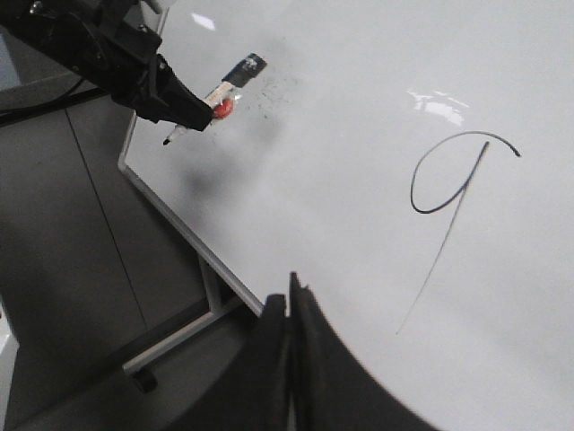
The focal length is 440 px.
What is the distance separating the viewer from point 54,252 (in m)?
0.991

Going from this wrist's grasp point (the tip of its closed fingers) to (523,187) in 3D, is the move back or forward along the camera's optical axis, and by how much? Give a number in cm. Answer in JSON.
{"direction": "forward", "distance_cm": 24.7}

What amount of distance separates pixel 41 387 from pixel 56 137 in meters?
0.705

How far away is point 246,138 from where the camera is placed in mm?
624

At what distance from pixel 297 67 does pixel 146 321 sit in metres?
0.968

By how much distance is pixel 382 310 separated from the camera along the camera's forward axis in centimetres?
45.5

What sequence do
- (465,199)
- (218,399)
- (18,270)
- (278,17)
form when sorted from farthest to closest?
(18,270)
(278,17)
(465,199)
(218,399)

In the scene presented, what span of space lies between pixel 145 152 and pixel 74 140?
0.170m

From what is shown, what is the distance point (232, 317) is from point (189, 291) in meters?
0.192

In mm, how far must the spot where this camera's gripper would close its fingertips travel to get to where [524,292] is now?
309

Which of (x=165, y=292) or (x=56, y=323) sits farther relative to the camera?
(x=165, y=292)

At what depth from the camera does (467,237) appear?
0.394 m

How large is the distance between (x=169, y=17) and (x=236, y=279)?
488 millimetres

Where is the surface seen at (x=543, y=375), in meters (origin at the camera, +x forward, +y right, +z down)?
(0.344, 0.200, 0.132)

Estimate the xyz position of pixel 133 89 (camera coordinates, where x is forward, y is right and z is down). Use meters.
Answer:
(0.403, -0.137, -0.105)

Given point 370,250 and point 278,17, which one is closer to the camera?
point 370,250

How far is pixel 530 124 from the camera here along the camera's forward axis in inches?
14.26

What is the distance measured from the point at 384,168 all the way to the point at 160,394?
1056 mm

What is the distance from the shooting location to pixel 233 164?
0.643 meters

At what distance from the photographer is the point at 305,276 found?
0.534 metres

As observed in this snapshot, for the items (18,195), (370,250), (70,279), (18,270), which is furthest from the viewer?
(70,279)

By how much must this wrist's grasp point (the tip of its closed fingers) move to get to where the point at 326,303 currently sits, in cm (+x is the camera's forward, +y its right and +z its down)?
(39.3, 4.5, 8.2)

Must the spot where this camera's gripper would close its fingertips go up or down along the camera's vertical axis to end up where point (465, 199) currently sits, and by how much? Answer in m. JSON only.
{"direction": "up", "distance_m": 0.037}

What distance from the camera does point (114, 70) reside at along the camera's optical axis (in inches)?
15.34

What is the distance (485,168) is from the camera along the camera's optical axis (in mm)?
386

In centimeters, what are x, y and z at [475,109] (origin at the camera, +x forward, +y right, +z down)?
(39.5, 17.0, -8.4)
